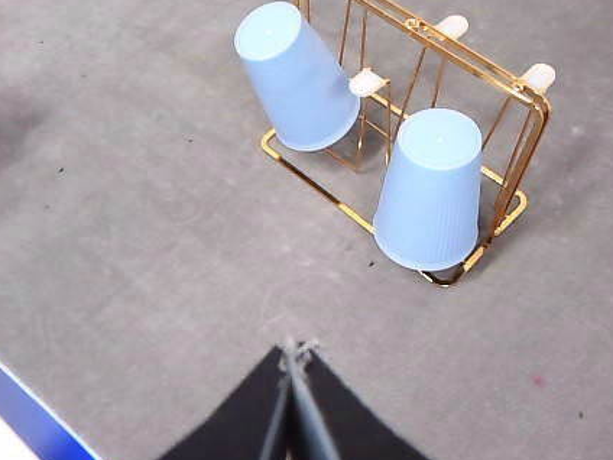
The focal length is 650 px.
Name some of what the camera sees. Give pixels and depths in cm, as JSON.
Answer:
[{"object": "rack", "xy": [431, 32], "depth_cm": 42.9}]

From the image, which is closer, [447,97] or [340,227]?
[340,227]

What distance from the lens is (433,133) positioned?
0.418m

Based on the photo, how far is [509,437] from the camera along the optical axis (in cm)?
47.6

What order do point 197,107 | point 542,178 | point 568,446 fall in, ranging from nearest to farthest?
1. point 568,446
2. point 542,178
3. point 197,107

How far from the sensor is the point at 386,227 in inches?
19.34

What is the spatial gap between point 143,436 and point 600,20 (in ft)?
2.044

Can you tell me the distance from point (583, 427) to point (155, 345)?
0.326 metres

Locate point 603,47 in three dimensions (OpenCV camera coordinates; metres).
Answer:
(0.311, -0.192, 0.692)

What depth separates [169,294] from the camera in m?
0.533

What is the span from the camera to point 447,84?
0.663m

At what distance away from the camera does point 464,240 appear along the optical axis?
48.7 centimetres

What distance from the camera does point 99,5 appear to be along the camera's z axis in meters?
0.721

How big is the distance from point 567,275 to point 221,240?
0.958 ft

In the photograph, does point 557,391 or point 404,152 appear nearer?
point 404,152

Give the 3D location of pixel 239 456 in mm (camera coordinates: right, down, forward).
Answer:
(-9, 30, 86)

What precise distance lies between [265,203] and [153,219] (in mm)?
99

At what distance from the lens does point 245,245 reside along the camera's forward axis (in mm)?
560
